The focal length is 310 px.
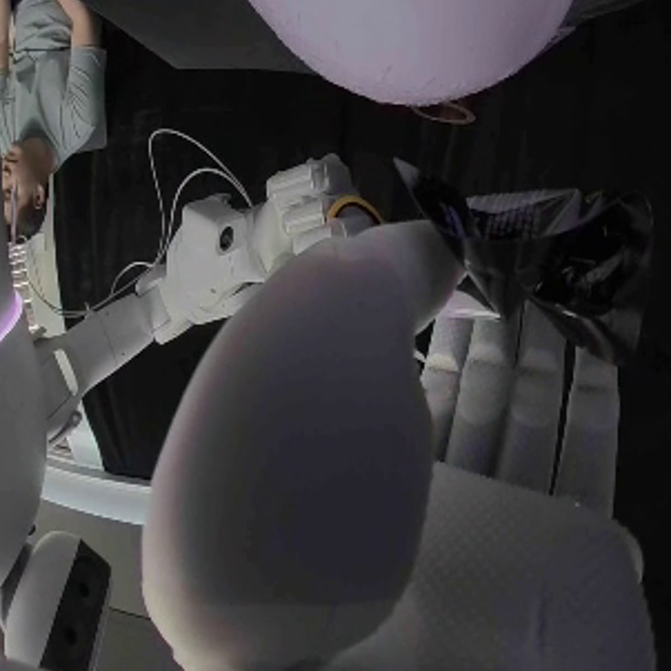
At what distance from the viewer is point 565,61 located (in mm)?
458

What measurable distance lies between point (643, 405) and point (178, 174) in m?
1.367

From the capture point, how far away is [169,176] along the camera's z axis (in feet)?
3.055

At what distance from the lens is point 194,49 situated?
0.424 meters

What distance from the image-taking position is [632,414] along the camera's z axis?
0.380 metres

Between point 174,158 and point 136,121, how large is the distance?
220mm

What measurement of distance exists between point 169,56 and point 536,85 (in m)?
0.856

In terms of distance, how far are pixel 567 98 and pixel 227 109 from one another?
3.470 ft

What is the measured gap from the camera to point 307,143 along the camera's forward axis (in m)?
1.027

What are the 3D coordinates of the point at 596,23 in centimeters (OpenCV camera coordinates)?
(55.4, -55.4, 34.7)

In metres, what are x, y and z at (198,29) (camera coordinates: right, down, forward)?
(-0.236, -0.385, 0.366)

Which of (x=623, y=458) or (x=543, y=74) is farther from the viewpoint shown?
(x=543, y=74)

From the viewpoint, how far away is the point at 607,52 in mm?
343

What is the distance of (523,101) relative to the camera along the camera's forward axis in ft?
2.032

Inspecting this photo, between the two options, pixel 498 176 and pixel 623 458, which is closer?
pixel 623 458

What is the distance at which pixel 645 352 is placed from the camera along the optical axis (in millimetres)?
355

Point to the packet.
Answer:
(545, 247)

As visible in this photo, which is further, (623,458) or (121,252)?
(121,252)
